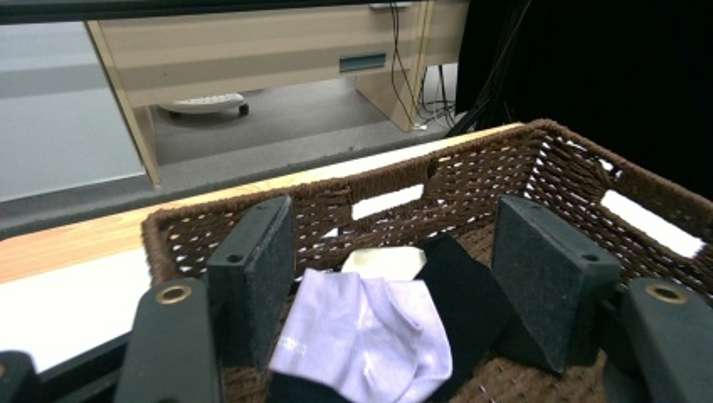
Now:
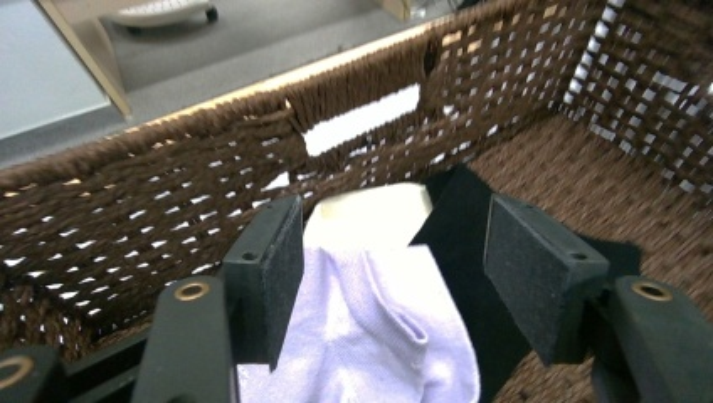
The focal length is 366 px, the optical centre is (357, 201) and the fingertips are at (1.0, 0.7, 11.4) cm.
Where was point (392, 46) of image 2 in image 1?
[410, 159]
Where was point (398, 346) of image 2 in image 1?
[403, 333]
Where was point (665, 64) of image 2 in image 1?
[575, 188]
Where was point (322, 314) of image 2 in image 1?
[356, 313]
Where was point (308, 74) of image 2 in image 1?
[355, 169]
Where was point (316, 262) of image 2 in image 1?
[355, 281]
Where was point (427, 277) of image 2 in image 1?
[423, 297]
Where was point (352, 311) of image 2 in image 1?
[375, 312]
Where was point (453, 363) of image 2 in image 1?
[436, 353]
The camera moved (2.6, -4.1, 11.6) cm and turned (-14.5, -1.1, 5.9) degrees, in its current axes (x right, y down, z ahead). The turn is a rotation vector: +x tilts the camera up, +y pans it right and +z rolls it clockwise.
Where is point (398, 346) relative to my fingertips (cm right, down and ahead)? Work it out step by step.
In image 1: (403, 333)
Lens distortion: small
Corrected for the turn = (403, 333) rotated by (14.5, 1.1, -5.9) degrees = (416, 230)
Shift in y = 230 - 346 = -116 px
Pixels from centre = 230 - 201 = 29 px
Depth = (focal length * move down - pixels from centre * move ahead) / shift = (366 * (-4.1) - 29 * 11.6) / (-116) = (-1500.6 - 336.4) / (-116) = -1837 / (-116) = 15.8 cm
Right of the camera = (x - centre x) * depth / focal length = (398 - 357) * 15.8 / 366 = 1.8 cm
Down from the camera = (y - centre y) * depth / focal length = (346 - 201) * 15.8 / 366 = 6.3 cm
From the fingertips = (right, down, depth) - fingertips = (1.8, 6.3, 15.8) - (1.0, 0.7, 11.4) = (0.8, 5.6, 4.4) cm
Between the fingers? no
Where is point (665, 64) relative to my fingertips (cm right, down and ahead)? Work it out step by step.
In image 1: (575, 188)
Lens distortion: small
Corrected for the turn = (575, 188) rotated by (14.5, 1.1, -5.9) degrees = (589, 67)
Shift in x = 589 - 665 = -76 px
Pixels from centre = 589 - 357 = 232 px
Depth = (focal length * move right - pixels from centre * move ahead) / shift = (366 * 2.6 - 232 * 11.6) / (-76) = (951.6 - 2691.2) / (-76) = -1739.6 / (-76) = 22.9 cm
Right of the camera: about 19.5 cm
Down from the camera: about -8.7 cm
From the fingertips = (right, down, depth) - fingertips = (19.5, -8.7, 22.9) - (1.0, 0.7, 11.4) = (18.5, -9.4, 11.5) cm
Between the fingers? no
